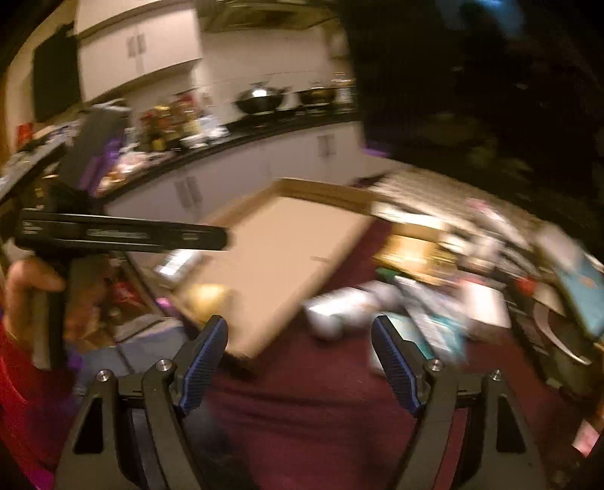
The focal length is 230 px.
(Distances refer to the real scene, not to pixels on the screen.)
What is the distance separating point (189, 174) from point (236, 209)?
0.688m

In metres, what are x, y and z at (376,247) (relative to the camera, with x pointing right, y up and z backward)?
(0.103, 0.012, -0.302)

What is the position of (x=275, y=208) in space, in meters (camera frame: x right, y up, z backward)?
(-0.043, 0.085, -0.412)

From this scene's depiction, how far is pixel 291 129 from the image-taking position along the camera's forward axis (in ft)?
3.407

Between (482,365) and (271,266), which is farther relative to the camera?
(271,266)

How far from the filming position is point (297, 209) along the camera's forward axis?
1.306 ft

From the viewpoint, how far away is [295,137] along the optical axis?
1.074 m

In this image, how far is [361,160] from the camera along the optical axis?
138.9cm

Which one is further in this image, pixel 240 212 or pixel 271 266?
pixel 240 212

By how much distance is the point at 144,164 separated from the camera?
79.7 centimetres

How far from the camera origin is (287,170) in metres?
1.143

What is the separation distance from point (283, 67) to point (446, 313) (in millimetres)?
1761

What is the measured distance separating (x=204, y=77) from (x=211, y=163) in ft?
2.426

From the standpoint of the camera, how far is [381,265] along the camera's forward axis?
24.6 cm

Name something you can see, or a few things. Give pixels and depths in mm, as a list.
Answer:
- tray (287, 249): 315 mm
- tablecloth (321, 407): 156 mm

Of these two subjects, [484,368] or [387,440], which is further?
[484,368]

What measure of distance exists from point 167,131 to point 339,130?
3.090 feet

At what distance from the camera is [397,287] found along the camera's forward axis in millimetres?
214
